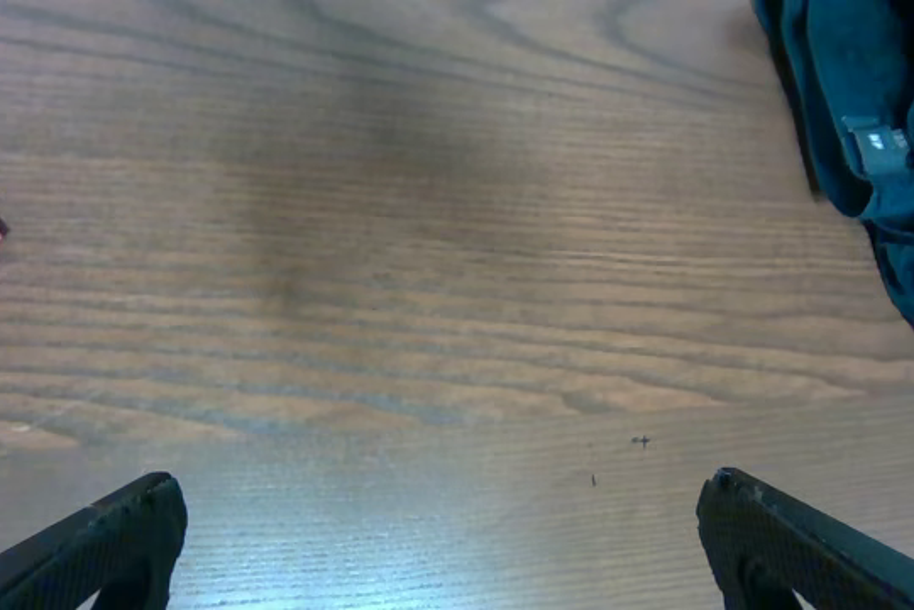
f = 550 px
**Question:** For a student exercise: find the displacement, in the gripper frame, from the fingertips to the blue garment near <877, 58>. Use a full sentence.
**Answer:** The arm brings its fingertips to the blue garment near <877, 58> by translating the gripper 27 cm right, 6 cm up and 30 cm forward.

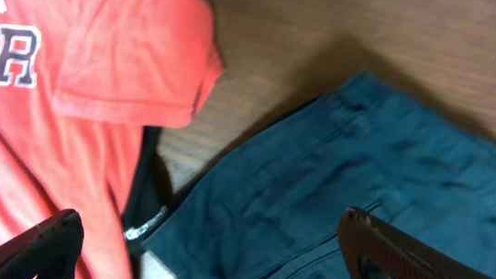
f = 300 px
**Question:** For a student exercise: find the displacement, in the gripper frame, from the fingertips to the T-shirt near <67, 55>. Use a full sentence.
**Answer:** The arm brings its fingertips to the T-shirt near <67, 55> by translating the gripper 12 cm left, 1 cm up and 17 cm forward.

